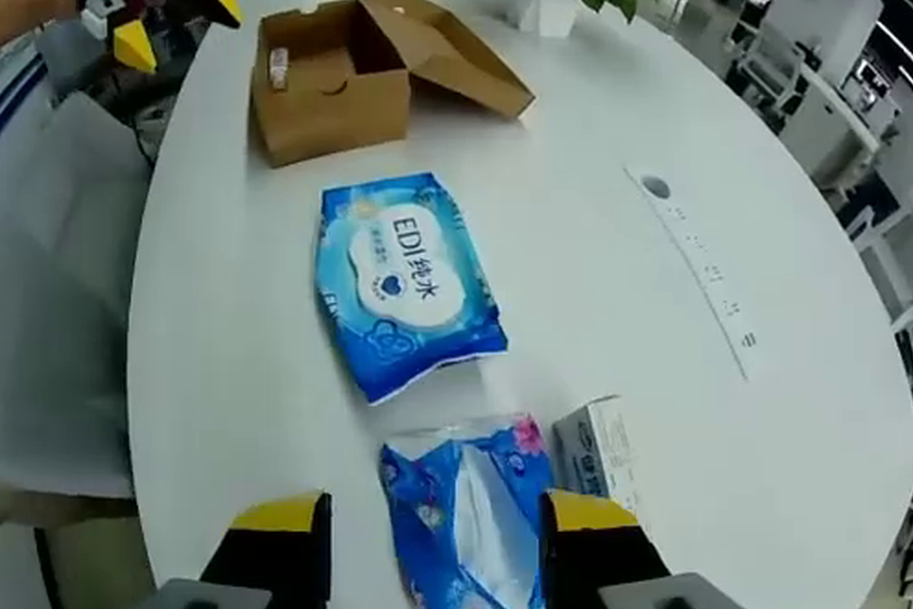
What's the distance to the box located at (355, 50) from the camera position?
(1) 491 millimeters
(2) 91 millimeters
(3) 280 millimeters
(4) 159 millimeters
=> (1)
Looking at the blue wipes pack located at (401, 281), how wide is it?
(1) 67 millimeters
(2) 22 millimeters
(3) 38 millimeters
(4) 118 millimeters
=> (4)
Depth of the blue wipes pack located at (401, 281) from the viewer?
(1) 278 millimeters
(2) 172 millimeters
=> (1)
